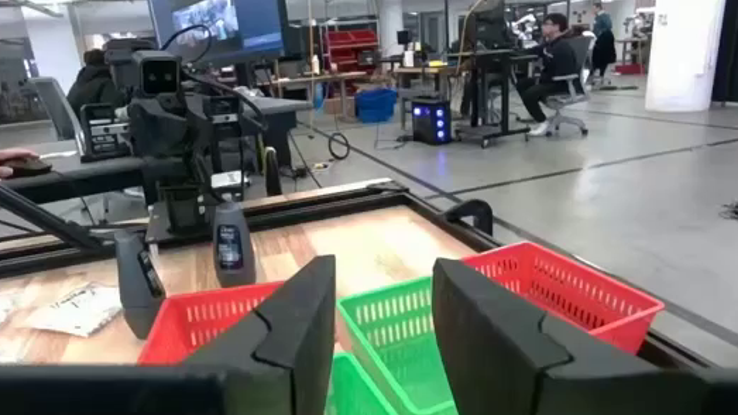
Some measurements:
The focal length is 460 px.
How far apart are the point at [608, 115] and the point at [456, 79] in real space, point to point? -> 192 centimeters
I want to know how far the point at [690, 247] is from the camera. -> 260 centimeters
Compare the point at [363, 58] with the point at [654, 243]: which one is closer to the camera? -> The point at [654, 243]
